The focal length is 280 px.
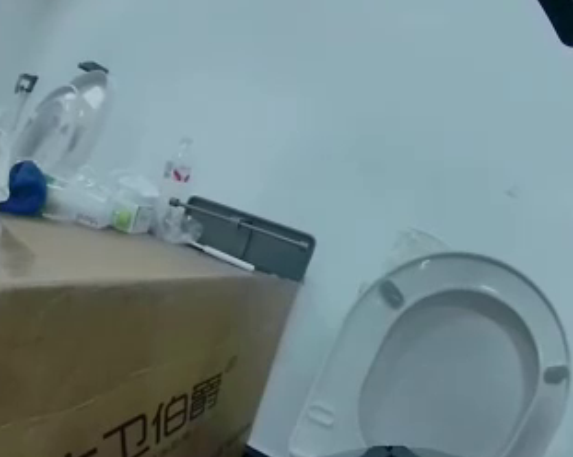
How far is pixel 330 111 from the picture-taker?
0.752 metres

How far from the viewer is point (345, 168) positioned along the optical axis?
704mm

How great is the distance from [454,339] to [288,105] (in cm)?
73.1

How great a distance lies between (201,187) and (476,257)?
74.5 cm

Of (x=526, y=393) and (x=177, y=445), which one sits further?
(x=177, y=445)

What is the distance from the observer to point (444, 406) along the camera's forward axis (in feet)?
0.917

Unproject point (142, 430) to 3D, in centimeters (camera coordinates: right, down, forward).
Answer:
(-22.2, 25.6, 32.8)

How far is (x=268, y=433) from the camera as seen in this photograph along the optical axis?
679 millimetres

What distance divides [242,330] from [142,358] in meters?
0.224

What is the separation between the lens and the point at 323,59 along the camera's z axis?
2.624 feet

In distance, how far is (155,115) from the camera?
100.4cm

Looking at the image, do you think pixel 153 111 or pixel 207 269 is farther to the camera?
pixel 153 111

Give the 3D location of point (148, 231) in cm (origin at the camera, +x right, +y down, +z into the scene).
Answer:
(-27.6, -0.4, 58.1)

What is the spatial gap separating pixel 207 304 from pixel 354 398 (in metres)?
0.246

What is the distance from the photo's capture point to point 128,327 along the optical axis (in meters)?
0.289

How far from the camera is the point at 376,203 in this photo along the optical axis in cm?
65.8

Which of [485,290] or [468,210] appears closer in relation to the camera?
[485,290]

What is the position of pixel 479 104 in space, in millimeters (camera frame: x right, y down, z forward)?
(458, -355, 609)

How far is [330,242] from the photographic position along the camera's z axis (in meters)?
0.684

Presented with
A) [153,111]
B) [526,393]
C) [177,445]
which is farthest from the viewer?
[153,111]

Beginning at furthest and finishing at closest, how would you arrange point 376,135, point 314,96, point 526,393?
point 314,96, point 376,135, point 526,393

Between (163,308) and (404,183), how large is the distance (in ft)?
1.849

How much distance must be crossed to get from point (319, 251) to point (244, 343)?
0.284 meters
